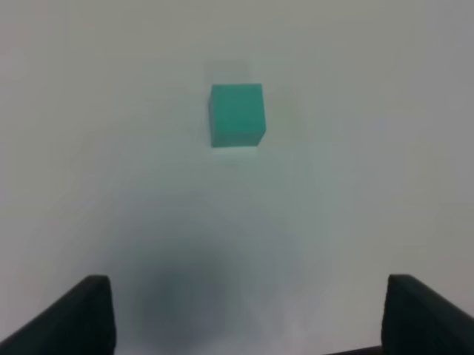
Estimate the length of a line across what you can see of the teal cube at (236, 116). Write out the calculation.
True size ~ 5.3 cm
Edges: (236, 84), (237, 149)
Size in pixels = sqrt((237 - 236)**2 + (149 - 84)**2) = 65 px
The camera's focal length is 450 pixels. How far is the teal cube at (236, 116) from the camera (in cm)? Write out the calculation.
Depth = focal length * true size / size in pixels = 450 * 5.3 / 65 = 36.7 cm
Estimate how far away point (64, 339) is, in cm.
9.1
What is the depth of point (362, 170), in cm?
38.0
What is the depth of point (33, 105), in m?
0.352
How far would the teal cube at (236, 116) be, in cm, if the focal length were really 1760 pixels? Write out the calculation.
Depth = focal length * true size / size in pixels = 1760 * 5.3 / 65 = 143.5 cm
